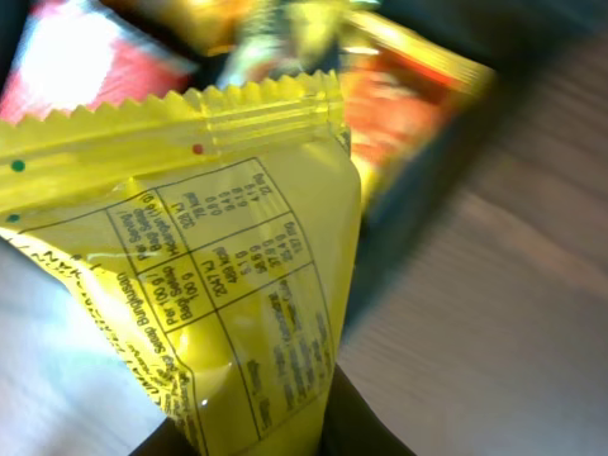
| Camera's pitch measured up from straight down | 16 deg |
